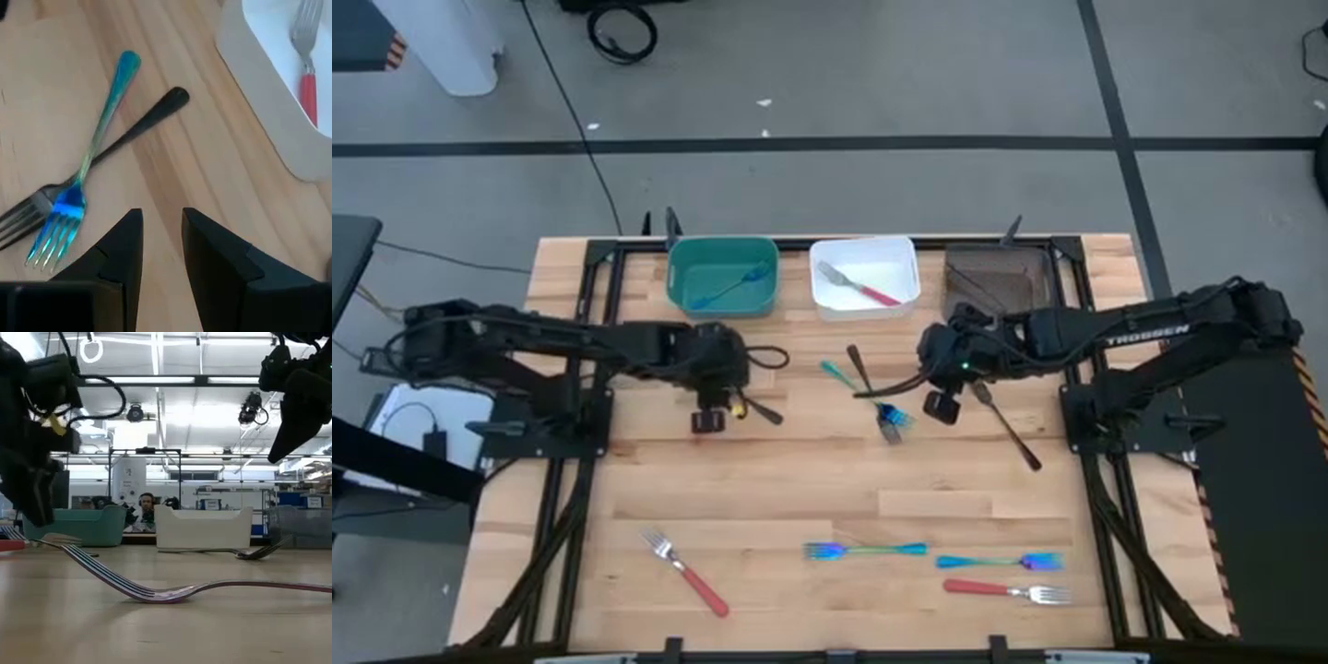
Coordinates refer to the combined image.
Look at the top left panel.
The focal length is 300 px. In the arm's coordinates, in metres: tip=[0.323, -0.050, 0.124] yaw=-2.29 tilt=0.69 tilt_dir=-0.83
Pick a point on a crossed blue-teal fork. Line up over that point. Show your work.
Crossed blue-teal fork: at (86, 166)
Spot straight below the gripper: (135, 244)
Gap right in the picture ≈ -0.041 m
Gap up in the picture ≈ 0.060 m
Picture right, in the arm's axes = (cos(yaw), sin(yaw)) = (cos(-2.29), sin(-2.29)) = (-0.659, -0.752)
Picture up, in the arm's axes = (-sin(yaw), cos(yaw)) = (0.752, -0.659)
Move = gap right * picture right + gap up * picture up = -0.041 * (-0.659, -0.752) + 0.060 * (0.752, -0.659) = (0.072, -0.009) m
Goal = tip + move = (0.323, -0.050) + (0.072, -0.009) = (0.395, -0.059) m
Distance to move = sqrt(0.072^2 + (-0.009)^2) = 0.073 m
Lined up already (within 0.02 m)? 0.073 >= 0.02, so no
